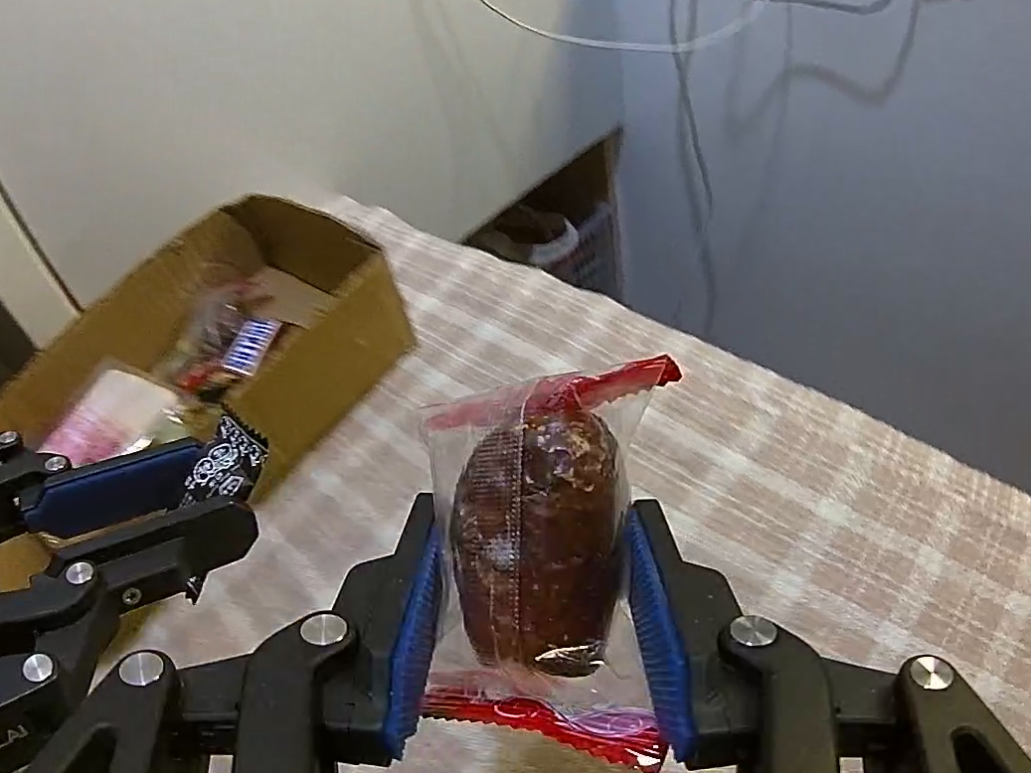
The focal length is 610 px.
Operator: Can I get the width of the dark snack? Reply in plain English.
Robot: That'd be about 30 mm.
Operator: closer one? the red-sealed nut packet / the brown cardboard box seen at (324, 366)
Reply in plain English.
Robot: The nearer one is the red-sealed nut packet.
